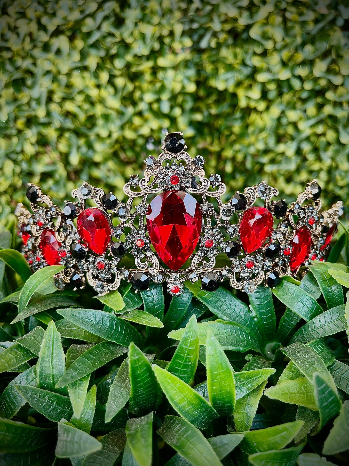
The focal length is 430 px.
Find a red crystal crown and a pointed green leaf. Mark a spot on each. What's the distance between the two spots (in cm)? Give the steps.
Red crystal crown: pixel (176, 230), depth ~ 18.4 cm
Pointed green leaf: pixel (219, 377), depth ~ 14.8 cm
Gap across the image ~ 5.3 cm
Depth gap = 18.4 - 14.8 = 3.6 cm
Total distance = sqrt(gap across the image**2 + depth gap**2) = sqrt(5.3**2 + 3.6**2) = 6.4 cm
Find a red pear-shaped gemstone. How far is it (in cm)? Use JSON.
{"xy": [174, 226], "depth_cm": 18.4}
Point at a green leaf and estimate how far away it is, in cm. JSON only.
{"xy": [224, 335], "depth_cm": 17.4}
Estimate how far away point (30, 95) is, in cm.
22.6
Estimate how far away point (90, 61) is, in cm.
21.6
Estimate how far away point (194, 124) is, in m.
0.231
